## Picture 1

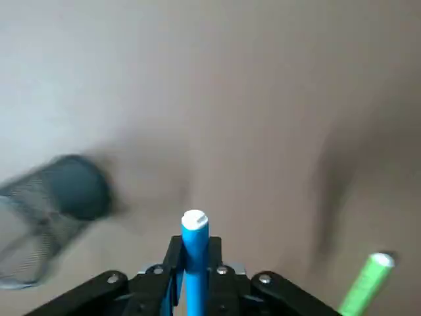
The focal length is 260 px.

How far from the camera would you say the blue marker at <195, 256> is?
In camera coordinates, the blue marker at <195, 256> has a depth of 13.4 cm.
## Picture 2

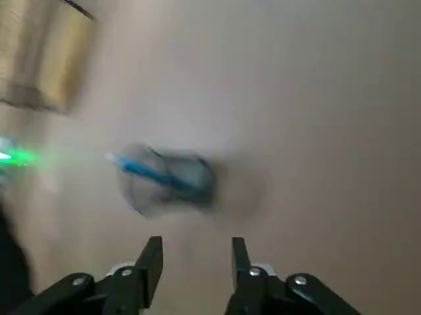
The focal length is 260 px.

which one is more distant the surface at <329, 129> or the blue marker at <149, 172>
Of the surface at <329, 129> and the blue marker at <149, 172>, the one sitting further away is the blue marker at <149, 172>.
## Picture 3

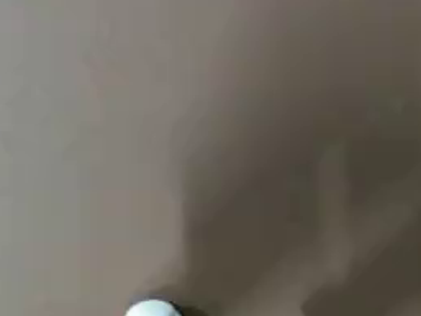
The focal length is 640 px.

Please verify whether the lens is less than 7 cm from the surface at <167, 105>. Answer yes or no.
no
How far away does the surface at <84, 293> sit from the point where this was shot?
The range from the camera to the surface at <84, 293> is 16.3 cm.
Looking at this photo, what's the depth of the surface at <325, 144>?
From the viewpoint of this photo, the surface at <325, 144> is 14.6 cm away.
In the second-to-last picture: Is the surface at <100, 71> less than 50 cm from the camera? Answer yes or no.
no
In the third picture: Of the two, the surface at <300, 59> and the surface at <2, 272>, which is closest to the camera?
Between the surface at <2, 272> and the surface at <300, 59>, the nearer to the camera turns out to be the surface at <300, 59>.
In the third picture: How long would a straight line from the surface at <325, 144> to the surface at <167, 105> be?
The Euclidean distance from the surface at <325, 144> to the surface at <167, 105> measures 3.7 cm.
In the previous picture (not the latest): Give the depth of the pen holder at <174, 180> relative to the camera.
The camera depth at the pen holder at <174, 180> is 37.7 cm.
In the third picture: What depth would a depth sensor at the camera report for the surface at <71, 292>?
The surface at <71, 292> lies at roughly 16.3 cm from the camera.
